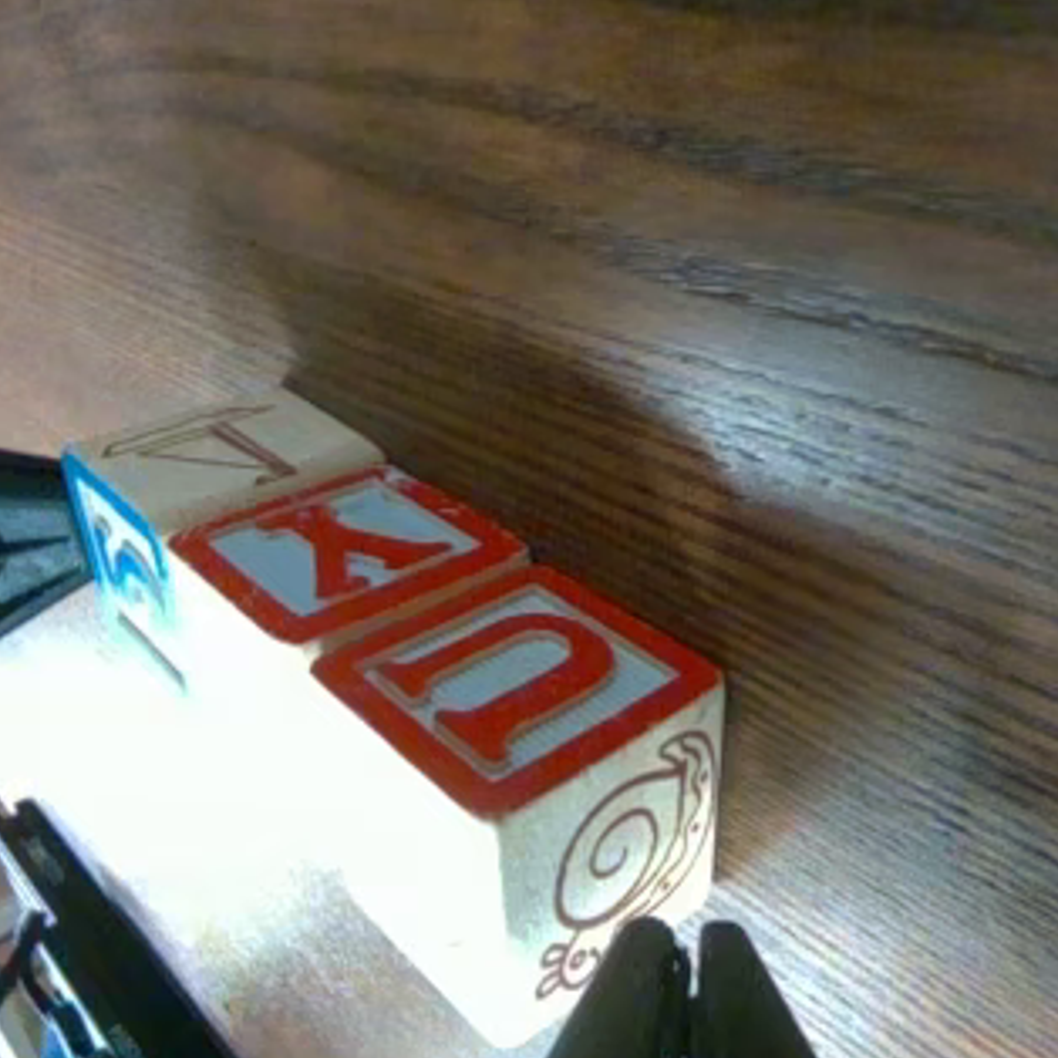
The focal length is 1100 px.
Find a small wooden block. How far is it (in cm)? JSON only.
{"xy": [527, 773], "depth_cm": 9.3}
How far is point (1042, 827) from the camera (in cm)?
8.6
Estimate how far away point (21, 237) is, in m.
0.222
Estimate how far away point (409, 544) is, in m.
0.124
